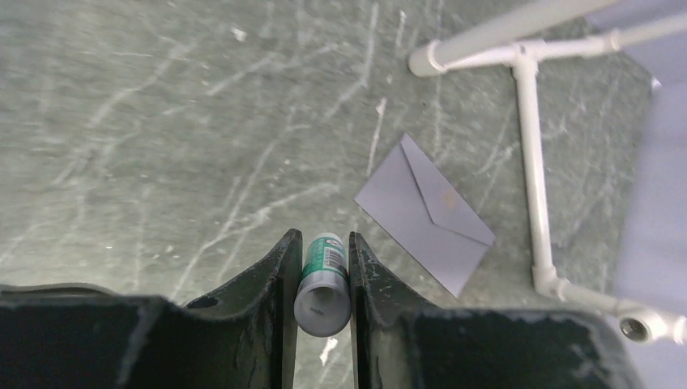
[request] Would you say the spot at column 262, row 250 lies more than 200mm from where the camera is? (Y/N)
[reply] Y
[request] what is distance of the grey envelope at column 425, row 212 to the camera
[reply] 46.2cm
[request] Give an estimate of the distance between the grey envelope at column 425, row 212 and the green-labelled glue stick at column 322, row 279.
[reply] 36.4cm
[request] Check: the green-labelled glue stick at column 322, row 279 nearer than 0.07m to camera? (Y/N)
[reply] N
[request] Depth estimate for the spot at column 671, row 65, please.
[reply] 67.4cm
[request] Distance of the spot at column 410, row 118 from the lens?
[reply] 44.7cm
